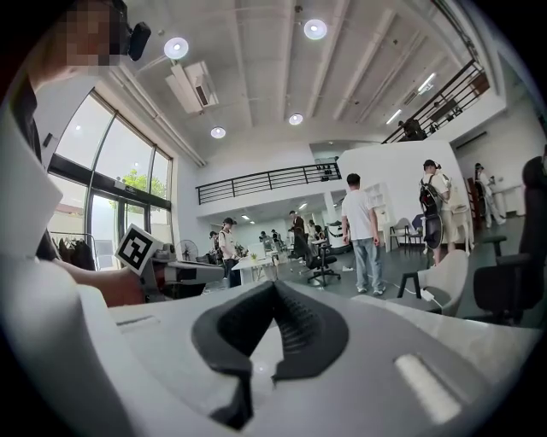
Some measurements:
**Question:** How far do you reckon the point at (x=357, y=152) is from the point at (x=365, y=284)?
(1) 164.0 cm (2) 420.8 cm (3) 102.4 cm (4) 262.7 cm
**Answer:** 2

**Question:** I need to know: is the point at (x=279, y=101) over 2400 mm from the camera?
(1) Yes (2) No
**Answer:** 1

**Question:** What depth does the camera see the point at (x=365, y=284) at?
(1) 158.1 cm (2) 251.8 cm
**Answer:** 1

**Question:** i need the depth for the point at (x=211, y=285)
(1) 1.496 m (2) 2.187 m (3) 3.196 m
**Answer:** 3

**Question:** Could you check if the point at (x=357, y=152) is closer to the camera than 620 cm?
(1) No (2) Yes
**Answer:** 2

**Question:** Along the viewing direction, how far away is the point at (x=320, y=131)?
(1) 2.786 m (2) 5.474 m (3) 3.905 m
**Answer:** 2

